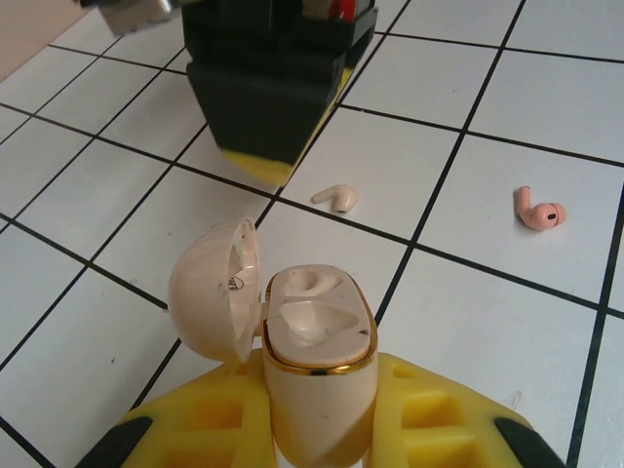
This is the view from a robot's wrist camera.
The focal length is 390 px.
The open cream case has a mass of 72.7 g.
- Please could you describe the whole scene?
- A yellow and black gripper is at the bottom of the view, with a small open cream case with a gold-coloured rim between its fingers. Two loose earbuds, one cream and one pink, lie on a white surface marked with a dark grid. A dark object with some yellow on it appears at the top of the view.
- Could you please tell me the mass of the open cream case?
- 72.7 g
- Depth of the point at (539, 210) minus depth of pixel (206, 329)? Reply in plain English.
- The point at (539, 210) sits 153 mm further back.
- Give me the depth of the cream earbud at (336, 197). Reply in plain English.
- 260 mm or so.
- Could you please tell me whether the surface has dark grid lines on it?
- Yes, dark lines cross the pale surface in a grid.
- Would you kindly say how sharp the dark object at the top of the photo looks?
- It looks somewhat blurry and lacks fine detail.
